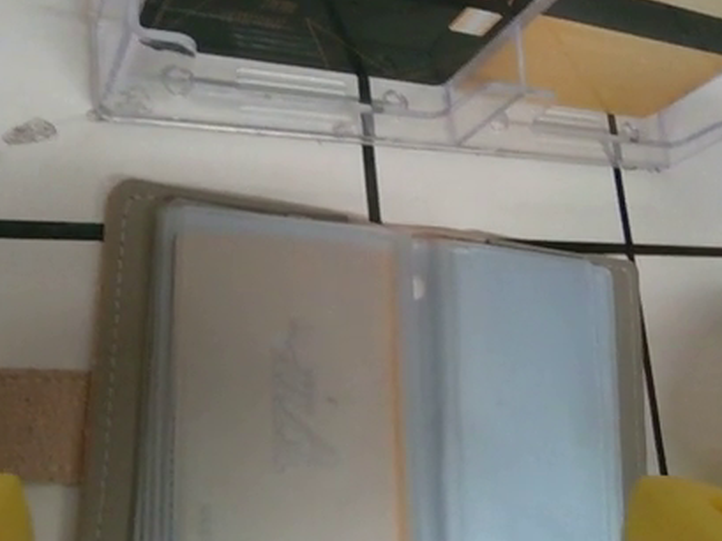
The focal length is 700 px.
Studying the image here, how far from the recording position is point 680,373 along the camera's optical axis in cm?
23.7

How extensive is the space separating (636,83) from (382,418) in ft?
0.45

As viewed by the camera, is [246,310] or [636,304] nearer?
[246,310]

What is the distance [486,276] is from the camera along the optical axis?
0.19 m

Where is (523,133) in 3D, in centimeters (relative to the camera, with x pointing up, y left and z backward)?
(4.2, -5.0, -21.7)

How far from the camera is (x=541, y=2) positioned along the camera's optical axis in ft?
0.56

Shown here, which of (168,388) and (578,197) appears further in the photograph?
(578,197)

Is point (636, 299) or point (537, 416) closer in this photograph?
point (537, 416)

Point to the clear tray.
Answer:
(285, 108)

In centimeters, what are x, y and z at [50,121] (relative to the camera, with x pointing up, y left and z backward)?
(3.2, 6.6, -14.3)

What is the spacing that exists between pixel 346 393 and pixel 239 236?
4.3 cm

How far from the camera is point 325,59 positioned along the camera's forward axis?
17.7cm

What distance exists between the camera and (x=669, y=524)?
86mm

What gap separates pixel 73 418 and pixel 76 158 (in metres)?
0.05

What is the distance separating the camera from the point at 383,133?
189mm

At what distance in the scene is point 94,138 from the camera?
0.484ft

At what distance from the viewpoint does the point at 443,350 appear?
6.91 inches

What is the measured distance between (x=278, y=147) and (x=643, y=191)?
138 millimetres
